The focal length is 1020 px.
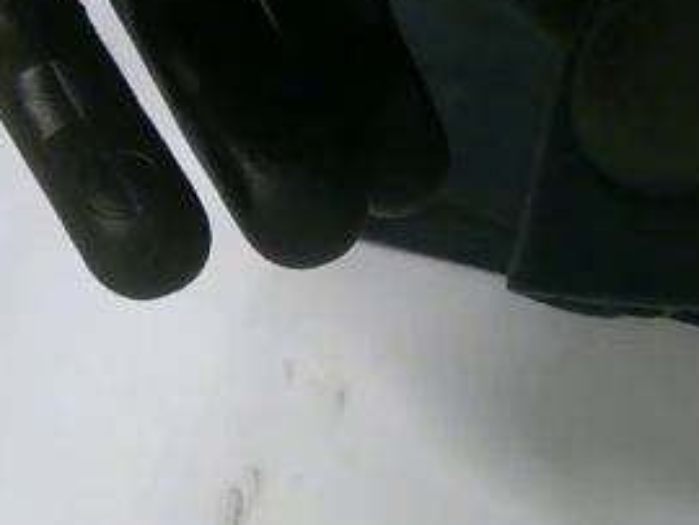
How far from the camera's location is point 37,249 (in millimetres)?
433

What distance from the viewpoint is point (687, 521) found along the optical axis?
21.0 centimetres

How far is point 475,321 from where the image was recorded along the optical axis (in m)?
0.26

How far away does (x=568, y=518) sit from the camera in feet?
0.75

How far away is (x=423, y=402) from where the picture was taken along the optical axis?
0.27 meters

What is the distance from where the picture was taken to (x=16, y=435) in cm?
40.5

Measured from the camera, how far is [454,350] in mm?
266

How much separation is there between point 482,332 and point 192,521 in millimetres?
120

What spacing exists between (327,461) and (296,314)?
4.9cm

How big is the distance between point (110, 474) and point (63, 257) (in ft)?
0.33

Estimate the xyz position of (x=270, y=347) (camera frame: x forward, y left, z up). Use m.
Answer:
(0.317, 0.024, -0.027)

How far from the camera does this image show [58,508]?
0.37 meters

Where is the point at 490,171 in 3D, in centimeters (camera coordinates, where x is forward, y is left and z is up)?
(26.9, -3.8, 2.4)

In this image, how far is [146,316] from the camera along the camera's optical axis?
366 millimetres

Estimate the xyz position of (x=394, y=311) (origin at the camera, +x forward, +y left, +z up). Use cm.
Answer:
(28.5, -1.3, -1.4)
